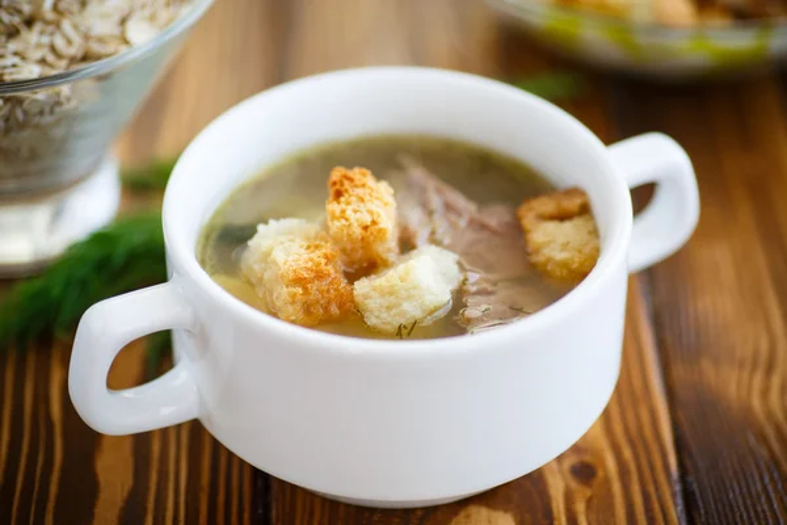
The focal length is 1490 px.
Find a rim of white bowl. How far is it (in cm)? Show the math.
Position in the image: (407, 345)
Edges: (167, 235), (627, 235)
Apparent span = 627 - 167 = 460 px
Actual span ≈ 10.3 cm
Distance = focal length × actual span / apparent span = 1490 × 10.3 / 460 = 33.4 cm
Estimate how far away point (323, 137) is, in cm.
42.0
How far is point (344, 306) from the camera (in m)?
0.363
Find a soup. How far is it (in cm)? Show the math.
Position in the image: (413, 242)
Edges: (201, 238), (594, 238)
Apparent span = 594 - 201 = 393 px
Actual span ≈ 10.2 cm
Distance = focal length × actual span / apparent span = 1490 × 10.2 / 393 = 38.7 cm
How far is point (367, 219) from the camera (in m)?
0.374
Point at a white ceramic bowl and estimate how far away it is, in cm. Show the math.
Position in the image: (384, 382)
Edges: (75, 393), (694, 225)
Apparent span = √((694 - 75)² + (393 - 225)²) = 641 px
Actual span ≈ 14.9 cm
Distance = focal length × actual span / apparent span = 1490 × 14.9 / 641 = 34.6 cm
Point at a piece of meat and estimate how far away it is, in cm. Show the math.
Position in the image: (474, 247)
Edges: (405, 162), (529, 313)
Apparent span = √((529 - 405)² + (313 - 162)²) = 195 px
Actual span ≈ 5.2 cm
Distance = focal length × actual span / apparent span = 1490 × 5.2 / 195 = 39.7 cm
